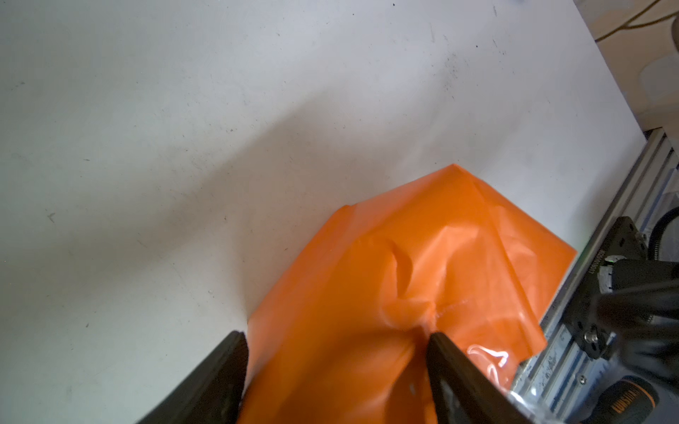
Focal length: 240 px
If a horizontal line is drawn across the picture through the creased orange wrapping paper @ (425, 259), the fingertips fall below it.
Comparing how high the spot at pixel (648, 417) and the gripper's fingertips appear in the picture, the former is lower.
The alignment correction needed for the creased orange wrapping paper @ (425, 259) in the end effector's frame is 1.3 in right and 1.2 in up.
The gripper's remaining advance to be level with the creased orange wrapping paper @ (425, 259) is 0.4 in.
